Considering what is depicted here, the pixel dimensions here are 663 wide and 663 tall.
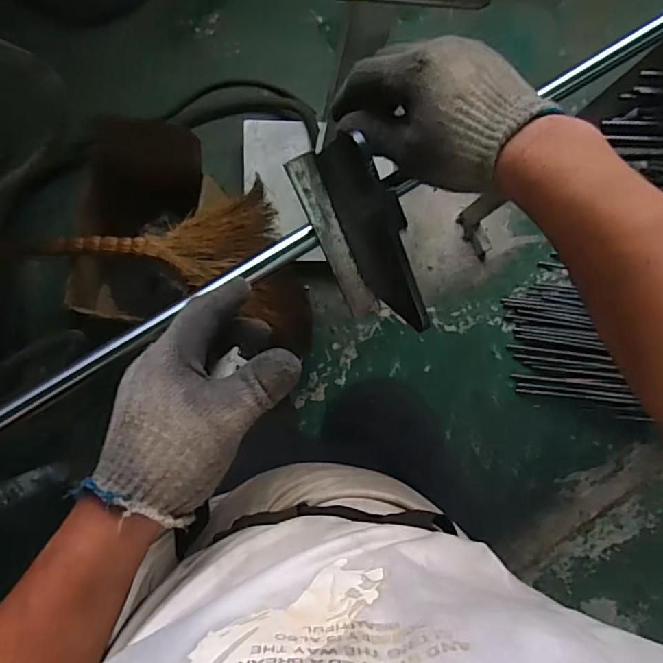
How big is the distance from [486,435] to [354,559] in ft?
4.370

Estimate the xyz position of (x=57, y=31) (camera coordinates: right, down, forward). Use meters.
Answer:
(-0.779, -0.853, 1.530)

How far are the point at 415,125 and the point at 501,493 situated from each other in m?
1.417

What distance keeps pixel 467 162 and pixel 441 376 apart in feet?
4.013

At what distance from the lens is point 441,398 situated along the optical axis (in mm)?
1528

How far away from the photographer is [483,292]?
1.600 m

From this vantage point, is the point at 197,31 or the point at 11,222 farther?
the point at 197,31

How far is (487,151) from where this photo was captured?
0.345 metres

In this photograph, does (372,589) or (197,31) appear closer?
(372,589)

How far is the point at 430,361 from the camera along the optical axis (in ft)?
5.035

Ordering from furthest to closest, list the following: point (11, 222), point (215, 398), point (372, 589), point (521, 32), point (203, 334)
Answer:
1. point (521, 32)
2. point (11, 222)
3. point (203, 334)
4. point (215, 398)
5. point (372, 589)

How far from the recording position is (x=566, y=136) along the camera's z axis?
0.338 m

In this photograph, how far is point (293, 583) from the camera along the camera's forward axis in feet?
0.941

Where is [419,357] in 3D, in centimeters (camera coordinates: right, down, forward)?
(25.0, 7.5, 153.1)

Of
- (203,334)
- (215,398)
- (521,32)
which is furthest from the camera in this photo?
(521,32)

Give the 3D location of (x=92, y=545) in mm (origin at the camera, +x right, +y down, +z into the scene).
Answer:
(-133, 119, 294)

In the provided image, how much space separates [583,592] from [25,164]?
1.814 metres

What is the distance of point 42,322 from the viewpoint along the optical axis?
138.0 cm

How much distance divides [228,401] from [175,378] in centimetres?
3.5

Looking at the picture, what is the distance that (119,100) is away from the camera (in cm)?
156.8

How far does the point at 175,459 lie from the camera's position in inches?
11.83

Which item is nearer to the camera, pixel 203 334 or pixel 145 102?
pixel 203 334

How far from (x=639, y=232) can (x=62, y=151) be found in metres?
1.159
